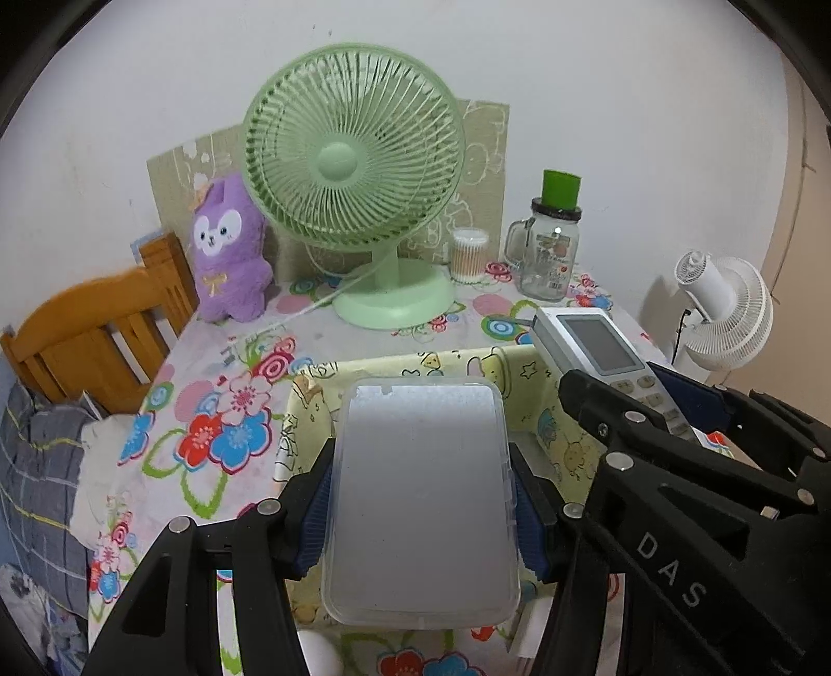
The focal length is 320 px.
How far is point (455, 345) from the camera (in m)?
0.37
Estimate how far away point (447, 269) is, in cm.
50.6
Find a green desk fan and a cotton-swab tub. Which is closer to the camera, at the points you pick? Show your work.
Green desk fan: at (353, 177), depth ≈ 23.1 cm
Cotton-swab tub: at (469, 255), depth ≈ 44.2 cm
Comparison: 23.1 < 44.2
Closer: green desk fan
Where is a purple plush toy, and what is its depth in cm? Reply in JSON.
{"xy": [229, 250], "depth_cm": 36.1}
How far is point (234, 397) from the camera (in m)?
0.31
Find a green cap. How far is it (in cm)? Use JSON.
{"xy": [561, 190], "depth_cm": 33.4}
